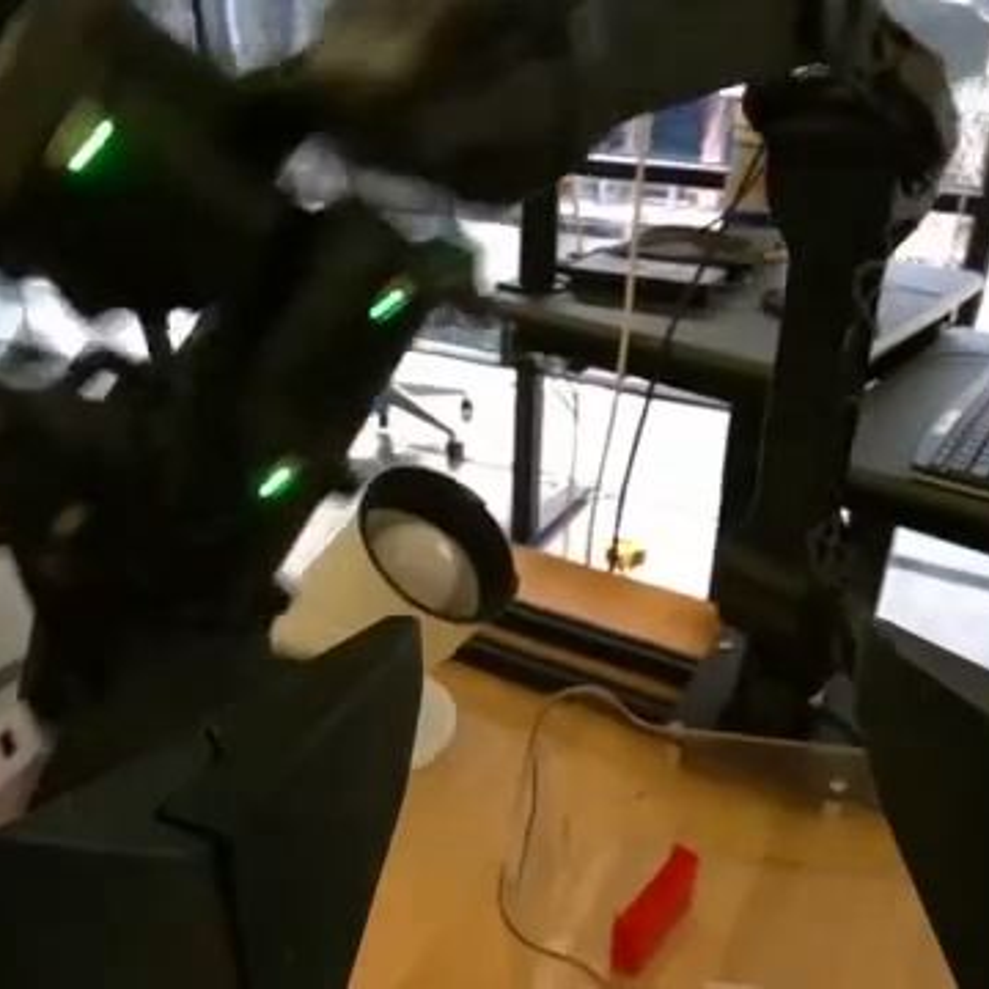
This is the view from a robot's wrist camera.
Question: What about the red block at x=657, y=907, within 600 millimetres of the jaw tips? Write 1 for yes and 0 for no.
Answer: 1

